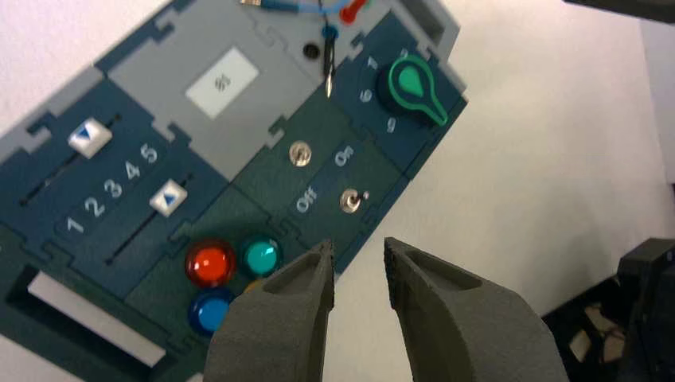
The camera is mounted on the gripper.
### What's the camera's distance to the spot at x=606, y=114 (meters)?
0.529 m

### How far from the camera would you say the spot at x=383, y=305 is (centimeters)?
38.0 cm

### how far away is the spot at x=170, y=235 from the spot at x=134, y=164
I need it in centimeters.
5.2 cm

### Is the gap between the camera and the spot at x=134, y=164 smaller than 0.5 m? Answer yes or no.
yes

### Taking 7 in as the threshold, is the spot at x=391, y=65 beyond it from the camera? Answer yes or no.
yes

